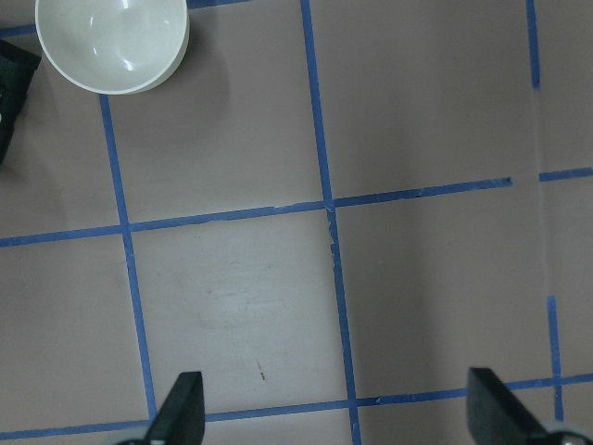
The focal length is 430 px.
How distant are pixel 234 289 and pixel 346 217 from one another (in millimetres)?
158

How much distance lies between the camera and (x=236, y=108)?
0.493 meters

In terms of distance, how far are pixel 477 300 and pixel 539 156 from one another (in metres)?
0.179

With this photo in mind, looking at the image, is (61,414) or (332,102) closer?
(332,102)

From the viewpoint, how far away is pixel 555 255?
1.639 feet

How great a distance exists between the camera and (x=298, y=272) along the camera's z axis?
514mm

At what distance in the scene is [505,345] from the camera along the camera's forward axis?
51.8 centimetres

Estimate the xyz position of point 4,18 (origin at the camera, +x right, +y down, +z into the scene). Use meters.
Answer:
(-0.349, -0.236, 0.499)

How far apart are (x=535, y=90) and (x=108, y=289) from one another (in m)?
0.541

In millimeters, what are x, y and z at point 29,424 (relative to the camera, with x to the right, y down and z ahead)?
(-353, 260, 552)

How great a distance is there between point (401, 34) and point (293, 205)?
0.223 metres

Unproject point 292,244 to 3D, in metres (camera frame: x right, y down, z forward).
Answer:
(-0.014, 0.027, 0.510)

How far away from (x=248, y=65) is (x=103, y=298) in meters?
0.327

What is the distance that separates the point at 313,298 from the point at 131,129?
11.46 inches

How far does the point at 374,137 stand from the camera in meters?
0.491

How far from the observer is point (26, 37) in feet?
1.645

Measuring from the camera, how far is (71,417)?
1.803ft

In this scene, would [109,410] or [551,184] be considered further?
[109,410]

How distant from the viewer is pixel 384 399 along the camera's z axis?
0.533 meters

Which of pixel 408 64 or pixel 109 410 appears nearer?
pixel 408 64

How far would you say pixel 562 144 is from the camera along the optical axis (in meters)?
0.480
